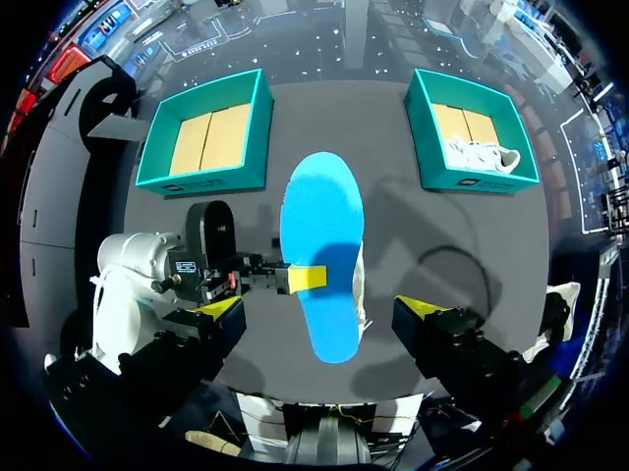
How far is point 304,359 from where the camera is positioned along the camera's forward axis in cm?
45.7

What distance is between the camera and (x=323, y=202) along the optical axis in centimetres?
21.4

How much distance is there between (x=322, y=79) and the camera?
548 millimetres

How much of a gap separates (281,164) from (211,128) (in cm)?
28.9

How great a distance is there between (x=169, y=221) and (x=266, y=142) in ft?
1.280

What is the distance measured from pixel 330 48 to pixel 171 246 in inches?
23.62

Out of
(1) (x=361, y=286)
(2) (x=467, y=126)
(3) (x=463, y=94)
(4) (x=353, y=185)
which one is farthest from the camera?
(2) (x=467, y=126)

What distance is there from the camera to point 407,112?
1.668 feet

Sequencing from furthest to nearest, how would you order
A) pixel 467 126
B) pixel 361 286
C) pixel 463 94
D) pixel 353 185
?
pixel 467 126 > pixel 463 94 > pixel 361 286 > pixel 353 185

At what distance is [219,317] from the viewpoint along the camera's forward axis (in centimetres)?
7.6

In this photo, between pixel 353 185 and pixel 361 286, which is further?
pixel 361 286

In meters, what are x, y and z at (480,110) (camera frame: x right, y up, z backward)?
(0.547, 0.395, -0.464)

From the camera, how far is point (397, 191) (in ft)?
1.613

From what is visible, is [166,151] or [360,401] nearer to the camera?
[360,401]

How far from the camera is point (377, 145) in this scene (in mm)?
509

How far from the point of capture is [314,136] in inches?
20.69

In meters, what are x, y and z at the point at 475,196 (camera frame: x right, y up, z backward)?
(0.448, 0.085, -0.471)

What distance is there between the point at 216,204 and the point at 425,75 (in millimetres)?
576

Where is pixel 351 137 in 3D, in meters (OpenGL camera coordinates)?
(0.086, 0.237, -0.517)

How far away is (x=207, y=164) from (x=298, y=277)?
515 mm

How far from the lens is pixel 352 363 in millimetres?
448

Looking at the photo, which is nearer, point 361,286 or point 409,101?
point 361,286

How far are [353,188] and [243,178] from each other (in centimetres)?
31.4
